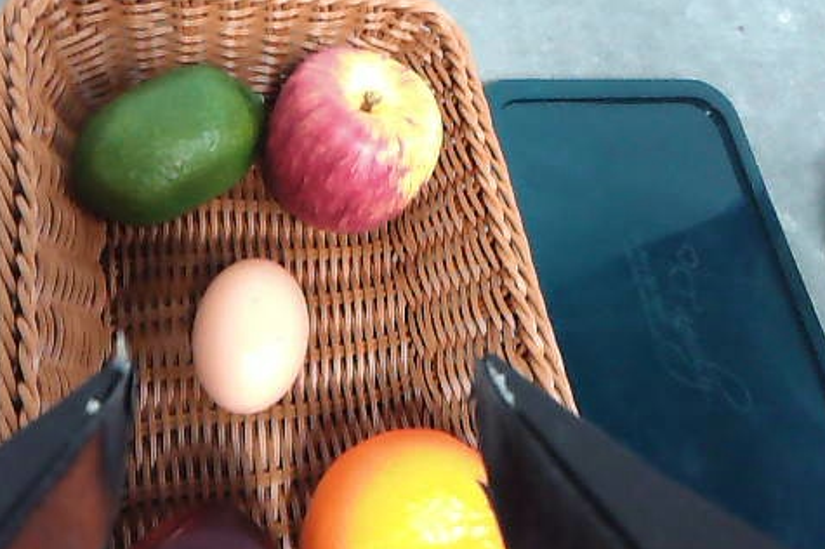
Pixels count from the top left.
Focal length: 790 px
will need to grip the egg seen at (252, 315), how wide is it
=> 4.2 cm
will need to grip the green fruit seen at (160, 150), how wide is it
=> 5.0 cm
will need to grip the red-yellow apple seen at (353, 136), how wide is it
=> 6.6 cm
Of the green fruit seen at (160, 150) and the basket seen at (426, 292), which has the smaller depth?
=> the green fruit
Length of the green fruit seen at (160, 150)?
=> 8.3 cm
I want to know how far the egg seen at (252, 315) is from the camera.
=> 28.8 cm
